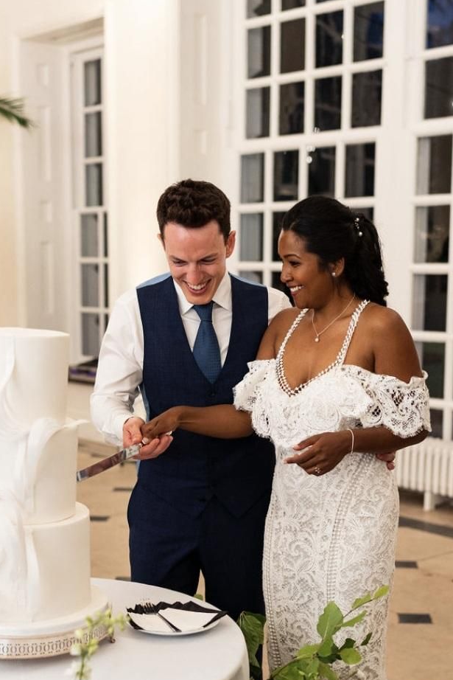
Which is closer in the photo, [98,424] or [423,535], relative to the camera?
[98,424]

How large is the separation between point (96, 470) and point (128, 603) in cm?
31

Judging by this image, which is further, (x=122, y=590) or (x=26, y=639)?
(x=122, y=590)

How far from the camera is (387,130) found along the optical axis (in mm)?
7039

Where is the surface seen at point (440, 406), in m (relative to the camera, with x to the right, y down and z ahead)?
(1.36, 0.42, 6.78)

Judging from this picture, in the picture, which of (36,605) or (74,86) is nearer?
(36,605)

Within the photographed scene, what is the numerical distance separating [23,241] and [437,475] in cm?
513

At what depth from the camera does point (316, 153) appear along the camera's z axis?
7599 mm

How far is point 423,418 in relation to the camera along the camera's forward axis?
248cm

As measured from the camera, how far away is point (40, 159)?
10172mm

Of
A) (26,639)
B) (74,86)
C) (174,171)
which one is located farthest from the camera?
(74,86)

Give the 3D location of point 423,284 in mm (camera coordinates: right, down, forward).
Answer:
(1280, -356, 6980)

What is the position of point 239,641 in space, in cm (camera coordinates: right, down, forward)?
(2, 58, 202)

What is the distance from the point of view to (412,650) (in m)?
4.17

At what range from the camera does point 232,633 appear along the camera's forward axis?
2057 millimetres

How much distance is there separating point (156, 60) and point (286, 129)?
1.22m

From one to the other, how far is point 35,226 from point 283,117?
10.6 feet

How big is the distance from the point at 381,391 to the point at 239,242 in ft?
19.1

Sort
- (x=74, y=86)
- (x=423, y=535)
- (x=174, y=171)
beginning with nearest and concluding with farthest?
(x=423, y=535)
(x=174, y=171)
(x=74, y=86)

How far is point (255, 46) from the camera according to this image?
8.10m

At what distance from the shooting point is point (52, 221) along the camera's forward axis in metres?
10.3

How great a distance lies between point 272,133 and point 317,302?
554 centimetres

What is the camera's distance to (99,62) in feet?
32.3
